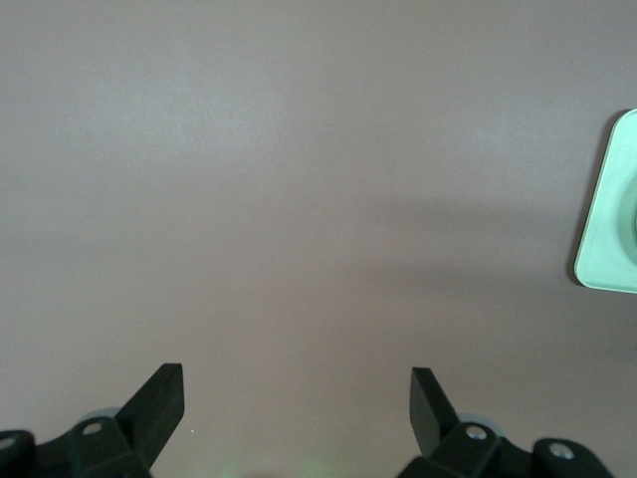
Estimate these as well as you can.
Measured from the camera, the surface at (138, 28) is 524 mm away.
The z-distance from the camera to the tray @ (607, 239) is 581 mm.
Measured from the camera, the surface at (61, 415) is 645 mm away.
The estimated depth of the surface at (409, 274) from the camera is 596 mm.
In camera coordinates, the surface at (516, 105) has a depth of 546 mm.
